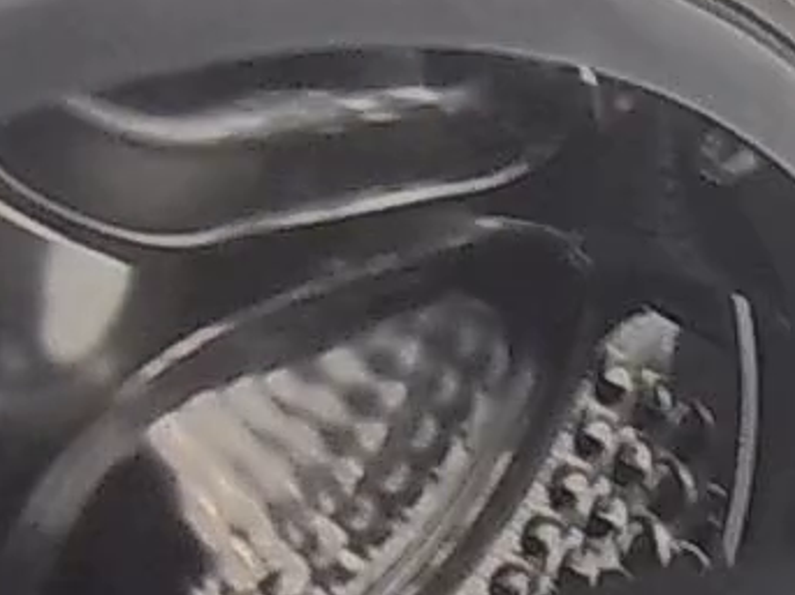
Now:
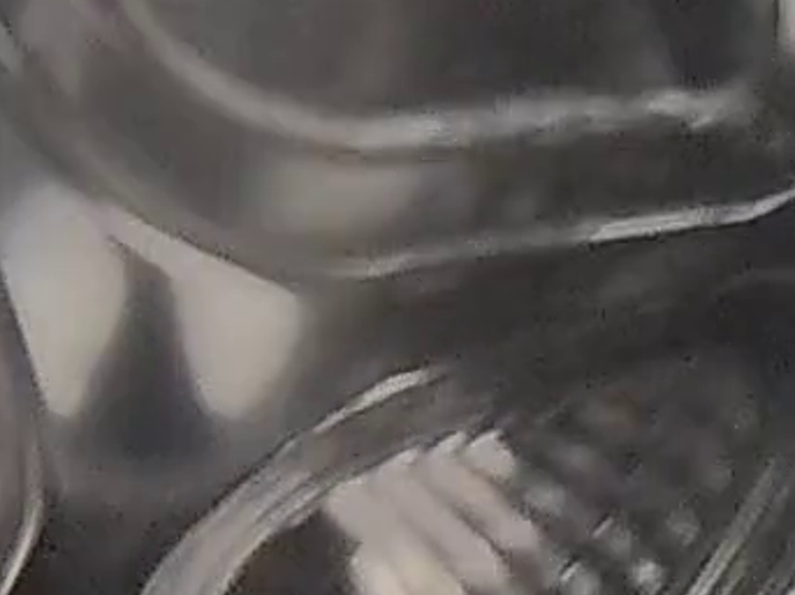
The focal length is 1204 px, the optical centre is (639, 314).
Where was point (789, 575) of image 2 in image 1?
[534, 474]
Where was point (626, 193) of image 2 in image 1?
[387, 172]
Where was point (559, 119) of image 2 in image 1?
[333, 113]
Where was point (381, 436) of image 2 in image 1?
[195, 377]
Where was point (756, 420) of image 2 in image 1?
[499, 353]
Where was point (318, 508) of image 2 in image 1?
[144, 441]
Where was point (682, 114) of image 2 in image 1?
[432, 104]
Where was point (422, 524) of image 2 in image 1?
[230, 450]
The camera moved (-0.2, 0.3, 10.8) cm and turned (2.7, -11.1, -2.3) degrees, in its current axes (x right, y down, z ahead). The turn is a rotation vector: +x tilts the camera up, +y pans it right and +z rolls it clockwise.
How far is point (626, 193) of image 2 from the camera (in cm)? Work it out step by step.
In image 1: (387, 172)
Lens distortion: small
Without the rotation = (387, 172) rotated by (-2.7, 11.1, 2.3) degrees = (629, 227)
Shift in y = 227 - 193 = 34 px
Pixels from centre = 227 - 314 = -87 px
Depth = (focal length × move down - pixels from centre × move ahead) / shift = (1204 × 0.3 - (-87) × 10.8) / 34 = (361.2 - (-939.6)) / 34 = 1300.8 / 34 = 38.3 cm
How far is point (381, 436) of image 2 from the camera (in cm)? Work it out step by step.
In image 1: (195, 377)
Lens distortion: too large to triangulate
Estimated depth ≈ 36.0 cm
